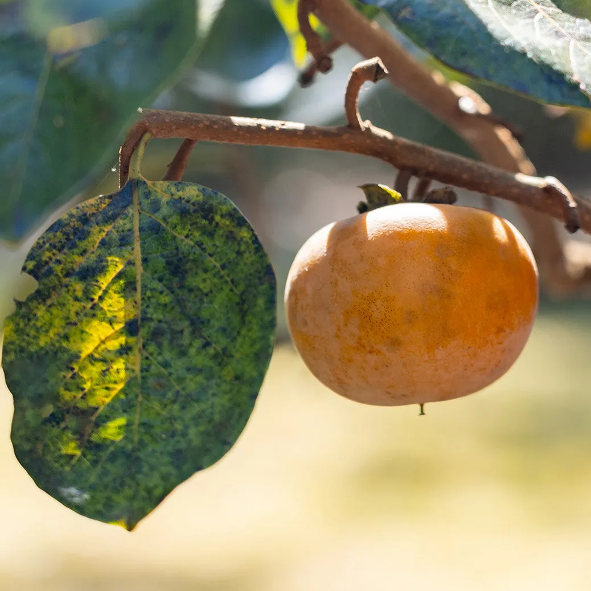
Depth to the green calyx, please.
a) 39.0 inches b) 23.4 inches c) 14.1 inches d) 8.5 inches
Answer:
c
Can you measure pixel (x=122, y=266) to the persimmon fruit near (x=411, y=302)?
a) 3.0 inches b) 16.7 inches c) 5.3 inches d) 9.4 inches
Answer:
a
distance from camera to the thin twig near (x=443, y=172)?
a) 36.5 inches b) 22.2 inches c) 13.5 inches d) 60.1 inches
Answer:
c
What's the camera's distance to the persimmon fruit near (x=411, y=302)?
a) 19.8 inches b) 8.0 inches c) 12.6 inches
Answer:
c
Checking: how far is the small side twig near (x=312, y=36) from my camera right now?
a) 14.8 inches b) 7.5 inches
Answer:
a
